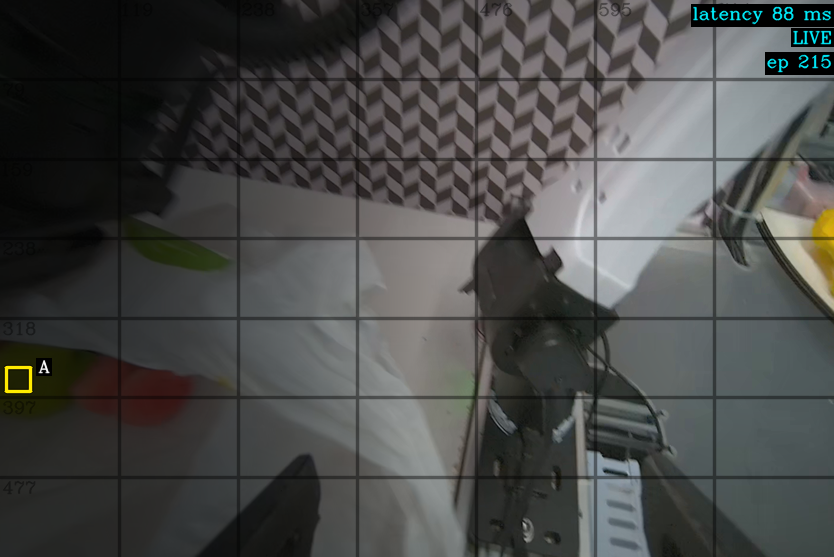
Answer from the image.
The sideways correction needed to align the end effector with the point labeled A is 296 millimeters to the left.
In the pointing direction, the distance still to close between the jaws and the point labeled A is 140 millimeters.
